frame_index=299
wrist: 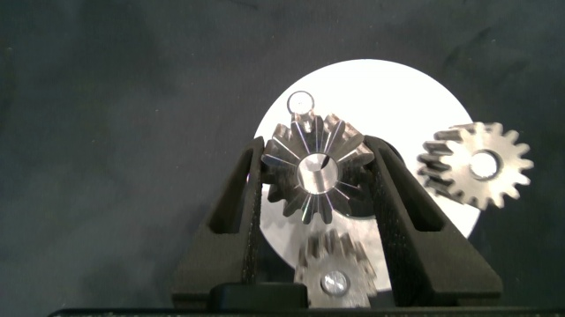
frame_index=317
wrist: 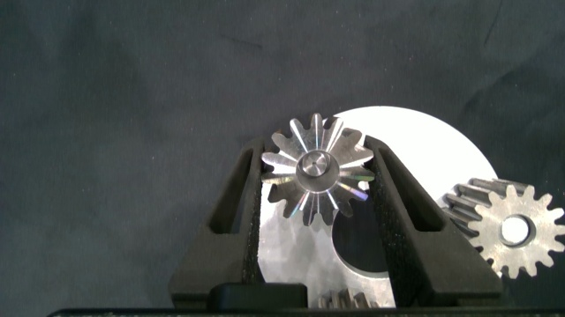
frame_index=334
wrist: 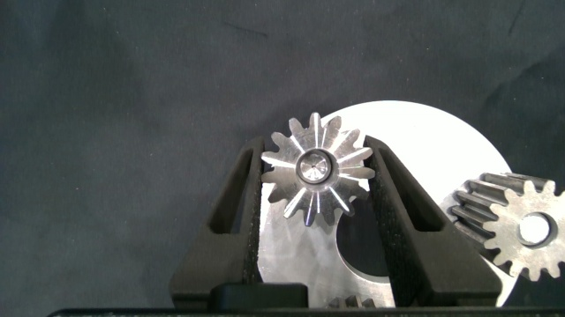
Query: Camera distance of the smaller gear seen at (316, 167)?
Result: 10.4 cm
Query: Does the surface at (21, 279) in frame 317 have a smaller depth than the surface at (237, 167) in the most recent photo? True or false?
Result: false
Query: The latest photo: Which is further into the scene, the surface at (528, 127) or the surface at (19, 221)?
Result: the surface at (19, 221)
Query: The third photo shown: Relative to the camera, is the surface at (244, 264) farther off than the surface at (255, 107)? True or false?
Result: false
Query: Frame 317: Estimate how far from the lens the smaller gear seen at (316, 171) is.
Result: 10.5 cm
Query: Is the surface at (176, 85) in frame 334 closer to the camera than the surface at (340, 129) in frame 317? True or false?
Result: false
